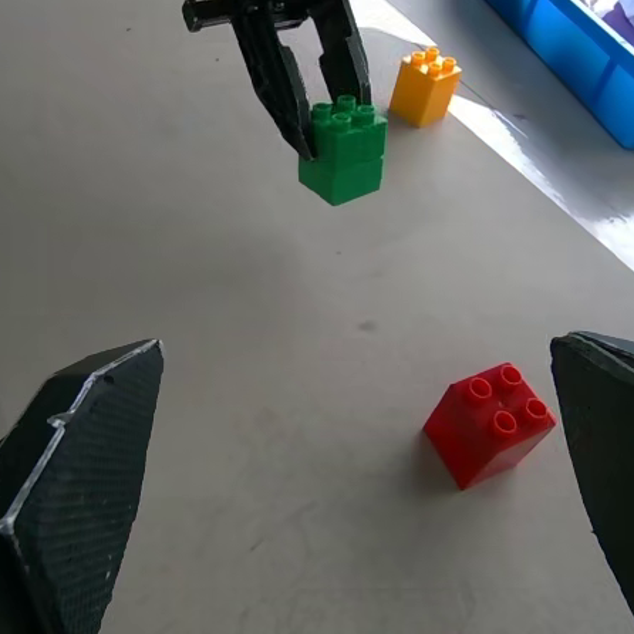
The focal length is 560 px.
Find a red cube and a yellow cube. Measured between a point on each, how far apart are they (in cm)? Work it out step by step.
Red cube: pixel (491, 424), depth: about 20.0 cm
Yellow cube: pixel (427, 83), depth: about 35.2 cm
Offset across the image: about 18.4 cm
Depth offset = 35.2 - 20.0 = 15.2 cm
Total distance = sqrt(offset across the image^2 + depth offset^2) = sqrt(18.4^2 + 15.2^2) = 23.9 cm
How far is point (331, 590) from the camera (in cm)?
18.8
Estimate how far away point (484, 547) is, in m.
0.204
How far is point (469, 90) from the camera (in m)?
0.411
